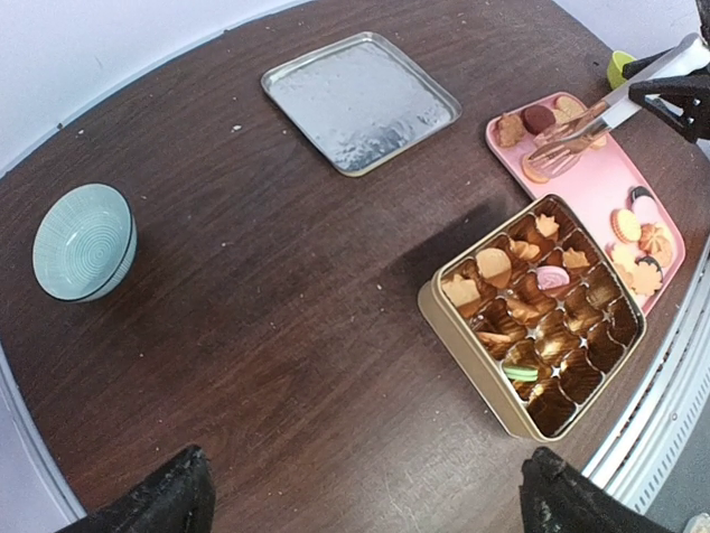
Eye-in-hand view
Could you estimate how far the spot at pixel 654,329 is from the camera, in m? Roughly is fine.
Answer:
0.37 metres.
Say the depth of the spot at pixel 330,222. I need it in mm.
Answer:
364 millimetres.
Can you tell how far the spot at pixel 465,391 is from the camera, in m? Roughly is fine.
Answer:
0.32 metres.
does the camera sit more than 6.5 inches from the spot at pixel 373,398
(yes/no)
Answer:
Yes.
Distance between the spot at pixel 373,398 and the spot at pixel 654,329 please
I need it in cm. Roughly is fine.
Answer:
37 centimetres.
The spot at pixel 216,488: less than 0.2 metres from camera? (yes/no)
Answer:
No.
